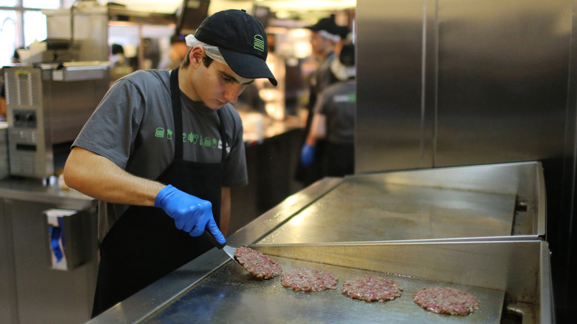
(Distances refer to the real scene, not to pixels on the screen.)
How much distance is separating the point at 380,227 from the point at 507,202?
67 centimetres

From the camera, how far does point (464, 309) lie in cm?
121

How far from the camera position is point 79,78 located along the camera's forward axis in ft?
8.38

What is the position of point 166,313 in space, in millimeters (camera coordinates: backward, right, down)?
(-1162, -275, 342)

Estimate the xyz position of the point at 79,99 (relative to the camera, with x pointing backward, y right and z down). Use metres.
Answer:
(-2.68, -1.09, -0.33)

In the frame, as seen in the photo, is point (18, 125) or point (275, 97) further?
point (275, 97)

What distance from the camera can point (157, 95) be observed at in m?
1.59

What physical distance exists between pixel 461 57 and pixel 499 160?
1.69ft

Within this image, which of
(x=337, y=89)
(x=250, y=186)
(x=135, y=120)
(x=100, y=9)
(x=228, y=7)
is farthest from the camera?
(x=228, y=7)

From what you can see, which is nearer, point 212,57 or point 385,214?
point 212,57

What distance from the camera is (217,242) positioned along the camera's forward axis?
4.67ft

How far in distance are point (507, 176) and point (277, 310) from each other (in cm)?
151

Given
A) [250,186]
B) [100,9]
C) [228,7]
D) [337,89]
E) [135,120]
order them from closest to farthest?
1. [135,120]
2. [250,186]
3. [100,9]
4. [337,89]
5. [228,7]

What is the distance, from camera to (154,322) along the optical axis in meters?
1.12

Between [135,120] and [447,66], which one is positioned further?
[447,66]

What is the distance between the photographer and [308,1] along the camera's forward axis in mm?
7801

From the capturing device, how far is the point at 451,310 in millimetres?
1200

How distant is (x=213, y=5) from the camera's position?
6.79m

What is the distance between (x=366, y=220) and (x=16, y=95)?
6.18ft

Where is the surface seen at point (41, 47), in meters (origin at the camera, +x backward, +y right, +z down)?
(-2.60, -1.25, -0.58)

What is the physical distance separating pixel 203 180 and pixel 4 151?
1.54m

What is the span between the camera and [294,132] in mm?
5633

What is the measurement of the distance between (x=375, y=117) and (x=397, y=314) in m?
1.54
